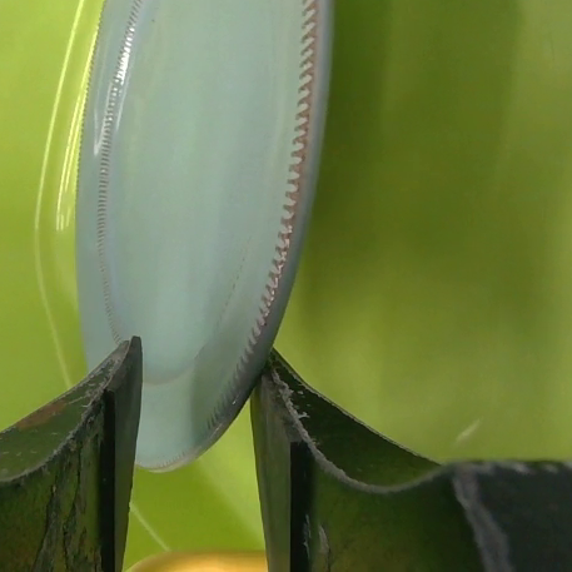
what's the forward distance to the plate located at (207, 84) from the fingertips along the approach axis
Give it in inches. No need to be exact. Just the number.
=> 3
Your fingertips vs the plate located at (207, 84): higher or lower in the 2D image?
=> lower
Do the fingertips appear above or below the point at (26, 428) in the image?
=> above
